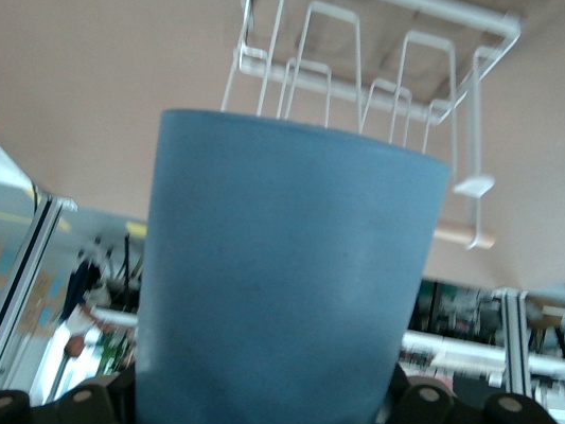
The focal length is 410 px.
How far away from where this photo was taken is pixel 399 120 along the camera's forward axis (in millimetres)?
480

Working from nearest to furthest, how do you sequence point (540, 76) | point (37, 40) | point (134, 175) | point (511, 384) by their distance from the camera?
point (540, 76)
point (37, 40)
point (134, 175)
point (511, 384)

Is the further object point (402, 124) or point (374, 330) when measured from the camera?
point (402, 124)

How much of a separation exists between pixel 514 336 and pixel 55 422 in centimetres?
113.0

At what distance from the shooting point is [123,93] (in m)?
0.523

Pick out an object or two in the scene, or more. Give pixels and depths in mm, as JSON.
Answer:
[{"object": "holder", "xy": [377, 74], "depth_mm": 416}]

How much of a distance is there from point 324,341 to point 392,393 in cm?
5.0

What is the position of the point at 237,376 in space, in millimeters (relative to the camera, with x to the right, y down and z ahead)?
(-9, 35, 88)

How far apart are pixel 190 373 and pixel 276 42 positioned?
1.200 feet

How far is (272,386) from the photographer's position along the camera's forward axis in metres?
0.088

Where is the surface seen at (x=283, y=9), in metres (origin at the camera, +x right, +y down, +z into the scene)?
(0.001, -0.180, 0.360)

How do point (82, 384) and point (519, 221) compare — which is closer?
point (82, 384)

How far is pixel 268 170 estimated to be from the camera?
0.079 m

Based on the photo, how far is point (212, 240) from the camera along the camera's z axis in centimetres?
8.5

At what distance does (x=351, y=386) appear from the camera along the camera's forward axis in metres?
0.095

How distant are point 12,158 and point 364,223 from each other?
2.849 feet

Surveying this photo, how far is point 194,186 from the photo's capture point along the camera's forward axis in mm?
86

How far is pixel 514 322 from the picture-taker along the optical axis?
1009 millimetres
